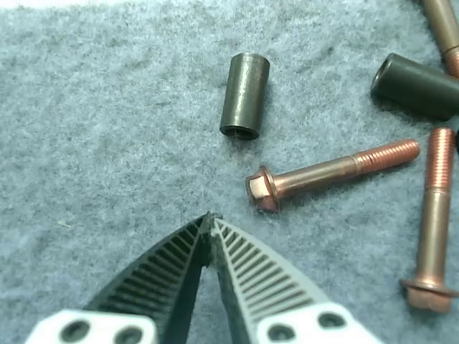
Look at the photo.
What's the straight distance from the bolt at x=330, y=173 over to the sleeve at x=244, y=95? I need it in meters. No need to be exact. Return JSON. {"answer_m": 0.05}
